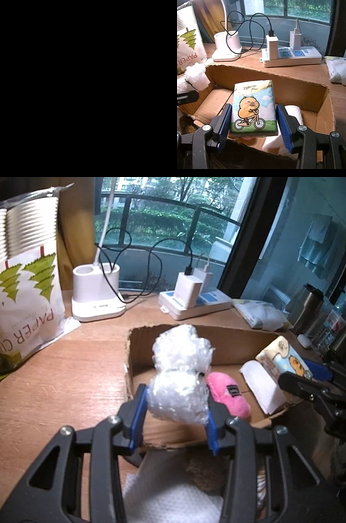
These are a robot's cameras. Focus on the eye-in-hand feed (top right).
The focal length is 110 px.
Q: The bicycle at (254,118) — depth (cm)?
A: I'd estimate 10.4 centimetres.
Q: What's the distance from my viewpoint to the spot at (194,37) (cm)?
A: Its depth is about 28.3 centimetres.
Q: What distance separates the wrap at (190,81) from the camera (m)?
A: Roughly 0.152 metres.
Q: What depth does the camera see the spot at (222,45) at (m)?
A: Depth: 0.364 metres.
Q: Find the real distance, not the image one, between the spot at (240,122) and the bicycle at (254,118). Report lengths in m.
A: I get 0.014 metres.
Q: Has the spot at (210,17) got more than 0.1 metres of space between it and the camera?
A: Yes
